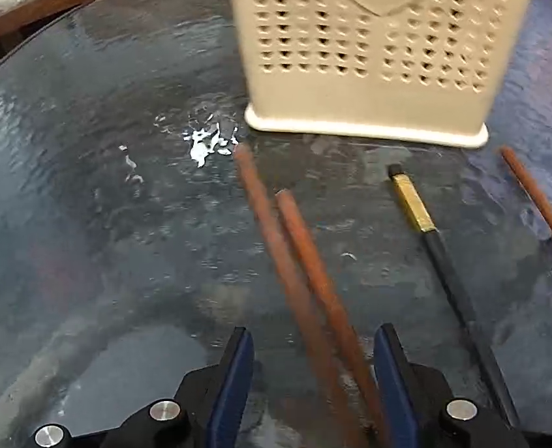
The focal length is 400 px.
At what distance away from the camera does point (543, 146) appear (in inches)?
7.76

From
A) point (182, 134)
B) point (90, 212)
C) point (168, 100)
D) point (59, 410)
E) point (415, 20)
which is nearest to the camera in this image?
point (59, 410)

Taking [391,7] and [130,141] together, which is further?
[130,141]

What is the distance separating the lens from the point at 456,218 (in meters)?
0.170

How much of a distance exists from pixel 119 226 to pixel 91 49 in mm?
242

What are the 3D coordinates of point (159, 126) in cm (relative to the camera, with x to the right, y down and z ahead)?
(-7.1, -5.9, 23.0)

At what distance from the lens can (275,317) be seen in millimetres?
149

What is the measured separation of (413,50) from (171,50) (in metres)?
0.211

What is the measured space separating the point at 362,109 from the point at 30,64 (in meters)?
0.345

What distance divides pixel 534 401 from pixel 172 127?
228 mm

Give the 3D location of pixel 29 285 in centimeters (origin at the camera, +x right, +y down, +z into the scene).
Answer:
(-12.1, 2.9, 16.6)

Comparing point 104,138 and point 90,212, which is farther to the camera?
point 104,138

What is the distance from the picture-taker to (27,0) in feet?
1.750

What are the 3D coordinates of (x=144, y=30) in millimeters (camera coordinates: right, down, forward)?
(-128, -181, 334)

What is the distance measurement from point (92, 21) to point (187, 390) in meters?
0.443

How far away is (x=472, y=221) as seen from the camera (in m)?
0.168

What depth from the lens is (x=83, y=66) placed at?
30.4 cm

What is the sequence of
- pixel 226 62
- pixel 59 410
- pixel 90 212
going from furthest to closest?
pixel 226 62, pixel 90 212, pixel 59 410

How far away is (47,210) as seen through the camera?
195mm

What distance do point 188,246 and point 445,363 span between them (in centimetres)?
11.6

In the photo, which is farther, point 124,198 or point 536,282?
point 124,198

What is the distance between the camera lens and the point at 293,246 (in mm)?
167

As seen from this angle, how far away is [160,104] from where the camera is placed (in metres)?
0.246
